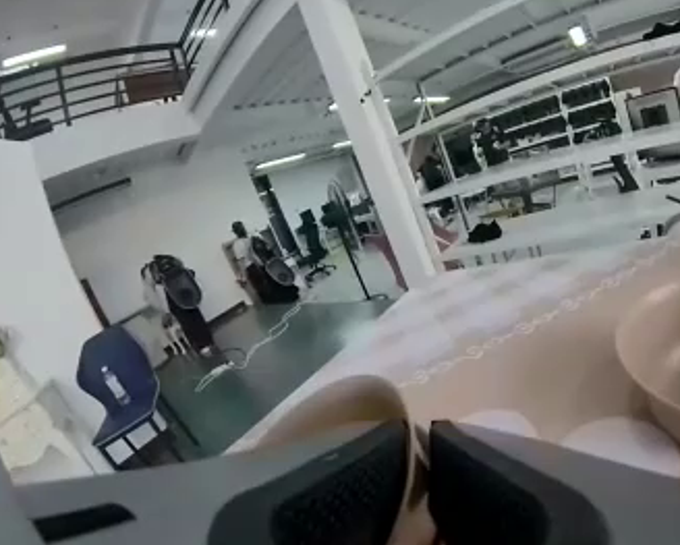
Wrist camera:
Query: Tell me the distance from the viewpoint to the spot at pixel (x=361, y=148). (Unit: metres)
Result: Looks like 1.96 metres.
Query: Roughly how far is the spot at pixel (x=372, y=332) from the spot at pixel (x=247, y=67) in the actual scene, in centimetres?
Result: It's about 313 centimetres.
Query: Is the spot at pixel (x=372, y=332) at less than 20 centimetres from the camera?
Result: nope
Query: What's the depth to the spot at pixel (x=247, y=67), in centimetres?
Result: I'd estimate 264 centimetres.
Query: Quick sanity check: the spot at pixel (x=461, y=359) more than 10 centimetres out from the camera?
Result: yep
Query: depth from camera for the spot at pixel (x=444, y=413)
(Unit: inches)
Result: 8 inches.
